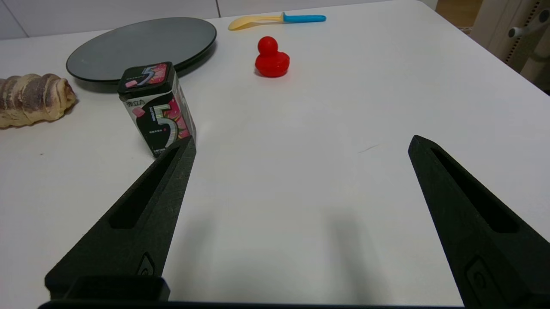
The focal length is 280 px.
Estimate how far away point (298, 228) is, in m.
0.225
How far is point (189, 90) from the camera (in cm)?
38.9
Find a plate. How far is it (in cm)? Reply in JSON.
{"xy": [174, 39], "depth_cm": 50.1}
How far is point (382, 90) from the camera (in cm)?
35.2
